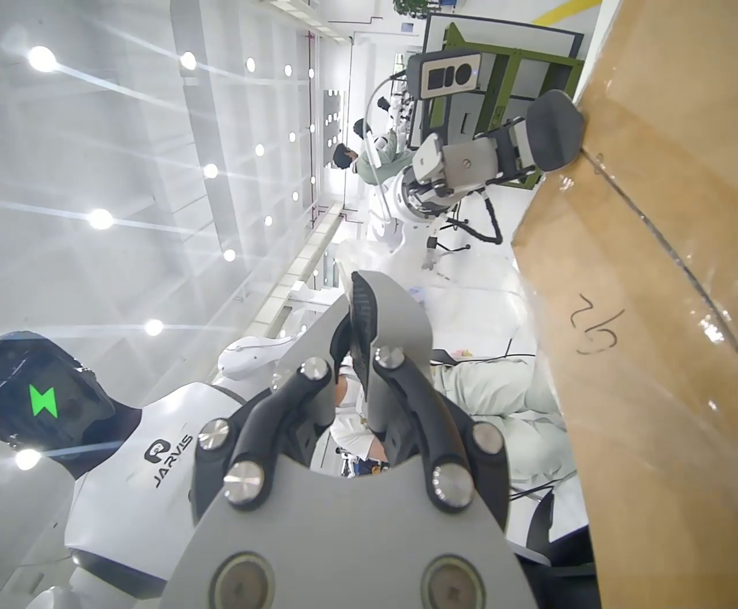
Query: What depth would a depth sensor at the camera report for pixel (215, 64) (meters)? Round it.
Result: 3.9 meters
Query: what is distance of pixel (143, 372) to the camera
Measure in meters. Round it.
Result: 3.8 meters
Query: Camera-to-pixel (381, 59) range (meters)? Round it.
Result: 5.3 meters
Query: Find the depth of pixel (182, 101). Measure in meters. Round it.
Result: 3.6 meters
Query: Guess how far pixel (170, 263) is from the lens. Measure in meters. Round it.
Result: 4.0 meters
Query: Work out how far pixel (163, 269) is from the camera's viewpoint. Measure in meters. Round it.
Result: 3.9 meters
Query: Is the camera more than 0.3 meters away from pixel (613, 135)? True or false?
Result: false
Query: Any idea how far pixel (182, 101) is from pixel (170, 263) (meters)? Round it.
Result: 2.3 meters
